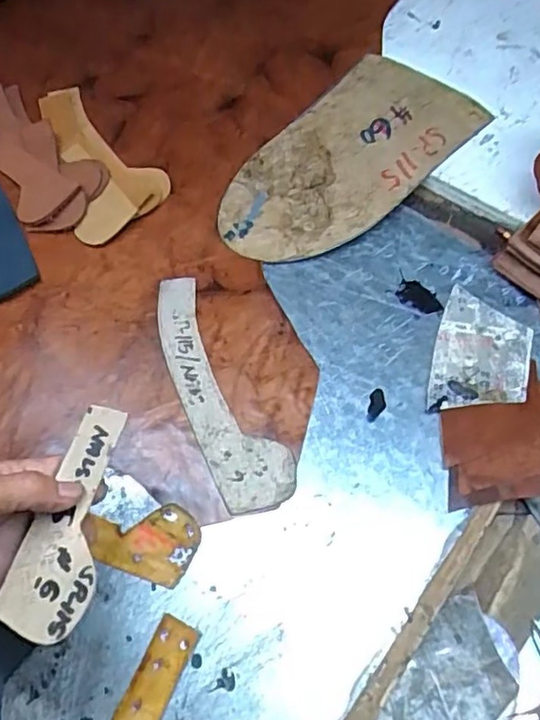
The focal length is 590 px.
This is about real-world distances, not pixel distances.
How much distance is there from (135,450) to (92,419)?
3.35 inches

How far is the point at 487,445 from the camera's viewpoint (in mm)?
432

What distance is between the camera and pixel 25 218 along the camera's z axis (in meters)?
0.544

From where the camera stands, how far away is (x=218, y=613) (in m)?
0.392

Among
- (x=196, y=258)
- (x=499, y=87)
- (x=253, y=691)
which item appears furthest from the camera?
(x=499, y=87)

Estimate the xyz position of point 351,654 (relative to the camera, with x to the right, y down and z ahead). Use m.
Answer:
(0.051, 0.183, 0.377)

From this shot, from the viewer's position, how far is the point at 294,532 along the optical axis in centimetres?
41.6

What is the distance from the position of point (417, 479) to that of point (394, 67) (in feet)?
1.455

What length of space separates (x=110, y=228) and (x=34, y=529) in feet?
0.938

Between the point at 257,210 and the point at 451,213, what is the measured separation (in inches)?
7.11

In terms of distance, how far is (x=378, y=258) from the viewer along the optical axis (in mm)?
525

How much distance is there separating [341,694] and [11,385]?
325mm

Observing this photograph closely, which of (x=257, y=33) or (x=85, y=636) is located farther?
(x=257, y=33)

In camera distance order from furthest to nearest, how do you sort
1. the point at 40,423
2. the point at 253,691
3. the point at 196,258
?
1. the point at 196,258
2. the point at 40,423
3. the point at 253,691

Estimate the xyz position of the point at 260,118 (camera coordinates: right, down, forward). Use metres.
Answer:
(-0.010, -0.250, 0.601)

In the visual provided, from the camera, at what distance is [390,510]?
0.420 metres

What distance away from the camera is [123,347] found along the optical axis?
0.489 metres

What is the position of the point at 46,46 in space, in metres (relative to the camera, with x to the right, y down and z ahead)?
(-0.261, -0.366, 0.678)

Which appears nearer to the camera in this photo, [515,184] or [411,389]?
[411,389]

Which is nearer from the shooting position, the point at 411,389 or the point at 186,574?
the point at 186,574

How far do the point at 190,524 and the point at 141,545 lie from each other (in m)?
0.035

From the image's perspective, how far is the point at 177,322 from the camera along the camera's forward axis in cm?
49.0

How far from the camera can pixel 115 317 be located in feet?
1.643
